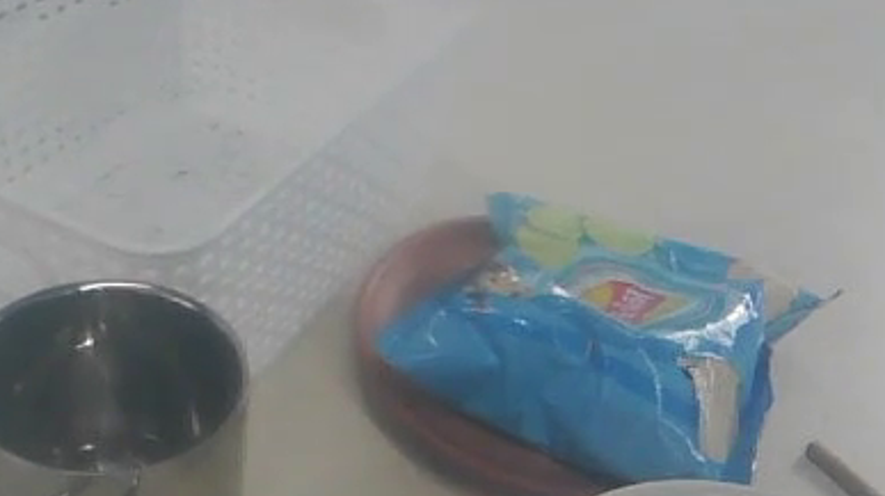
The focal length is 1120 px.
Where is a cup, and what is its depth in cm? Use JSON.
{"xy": [101, 389], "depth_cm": 30.5}
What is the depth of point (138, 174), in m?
0.471
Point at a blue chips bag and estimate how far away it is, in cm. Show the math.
Pixel: (609, 344)
Edge pixels: (461, 283), (766, 407)
Span in pixels = √((766 − 461)² + (407 − 283)²) = 329 px
Real span ≈ 9.8 cm
Distance from the camera = focal length × real span ÷ span in pixels = 1120 × 9.8 ÷ 329 = 33.4 cm
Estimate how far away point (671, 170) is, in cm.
52.1
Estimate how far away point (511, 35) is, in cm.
60.8
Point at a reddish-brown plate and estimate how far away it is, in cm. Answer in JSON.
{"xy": [435, 257], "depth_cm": 41.2}
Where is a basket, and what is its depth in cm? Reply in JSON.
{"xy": [177, 92], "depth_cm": 51.1}
